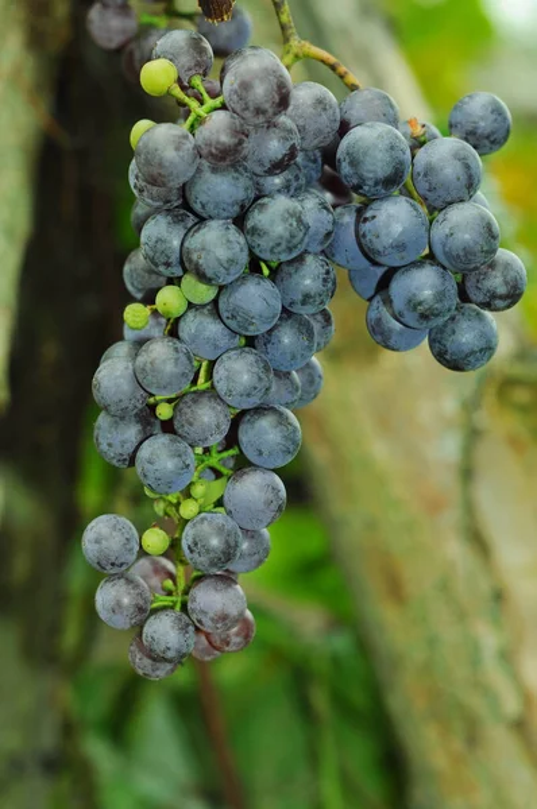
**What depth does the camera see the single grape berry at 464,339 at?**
about 33.0 centimeters

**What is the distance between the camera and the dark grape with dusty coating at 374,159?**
about 31.3 centimeters

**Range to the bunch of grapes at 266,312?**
about 31.1 centimeters

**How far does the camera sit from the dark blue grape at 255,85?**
about 30.2 centimeters

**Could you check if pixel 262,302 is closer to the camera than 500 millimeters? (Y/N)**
Y

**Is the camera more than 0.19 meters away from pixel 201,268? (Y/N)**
Y

